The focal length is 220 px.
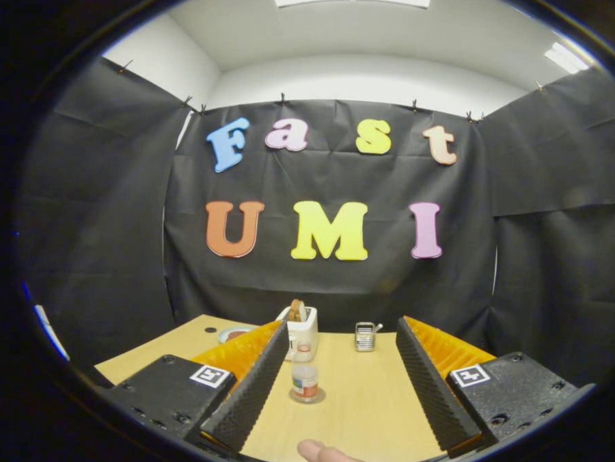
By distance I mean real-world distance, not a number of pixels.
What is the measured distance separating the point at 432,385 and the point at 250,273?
3.433 feet

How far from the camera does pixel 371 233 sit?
3.223 feet

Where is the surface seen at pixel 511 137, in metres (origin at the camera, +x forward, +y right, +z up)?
(0.714, 1.056, 0.602)

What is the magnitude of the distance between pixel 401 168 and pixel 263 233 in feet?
2.55

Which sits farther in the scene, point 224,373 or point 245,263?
point 245,263

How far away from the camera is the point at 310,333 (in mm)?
644

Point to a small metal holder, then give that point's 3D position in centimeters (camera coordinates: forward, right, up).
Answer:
(365, 337), at (68.7, 19.0, -42.9)

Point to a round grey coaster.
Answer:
(320, 396)

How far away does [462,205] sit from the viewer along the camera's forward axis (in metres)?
0.95

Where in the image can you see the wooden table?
[364,406]

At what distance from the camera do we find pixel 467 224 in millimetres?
926

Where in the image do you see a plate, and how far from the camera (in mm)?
(225, 335), 770 mm

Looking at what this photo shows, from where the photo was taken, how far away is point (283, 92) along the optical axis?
126.2cm

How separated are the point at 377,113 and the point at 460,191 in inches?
27.22

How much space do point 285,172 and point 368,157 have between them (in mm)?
426

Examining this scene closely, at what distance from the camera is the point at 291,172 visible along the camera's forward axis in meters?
1.09

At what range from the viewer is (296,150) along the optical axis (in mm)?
1109

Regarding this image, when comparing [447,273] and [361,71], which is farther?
[361,71]

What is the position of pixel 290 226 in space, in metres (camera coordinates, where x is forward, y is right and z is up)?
(1.048, -0.079, 0.022)

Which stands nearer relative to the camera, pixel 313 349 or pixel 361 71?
pixel 313 349

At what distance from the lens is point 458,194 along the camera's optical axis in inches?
37.09
